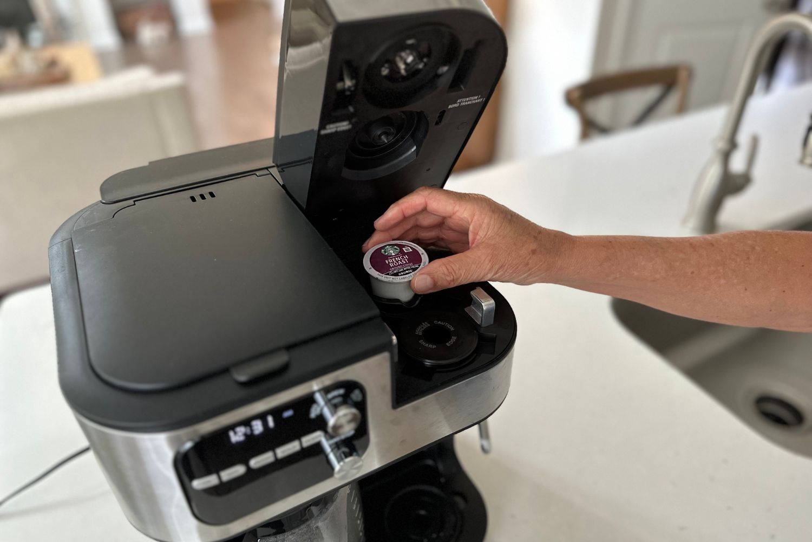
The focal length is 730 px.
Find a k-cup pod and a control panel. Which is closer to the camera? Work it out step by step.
K-cup pod: pixel (394, 268), depth ≈ 57.1 cm
Control panel: pixel (275, 452), depth ≈ 47.7 cm
Compare the depths: 47.7 < 57.1
Closer: control panel
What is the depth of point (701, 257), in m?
0.701
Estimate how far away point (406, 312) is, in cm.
57.1
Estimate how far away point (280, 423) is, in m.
0.473
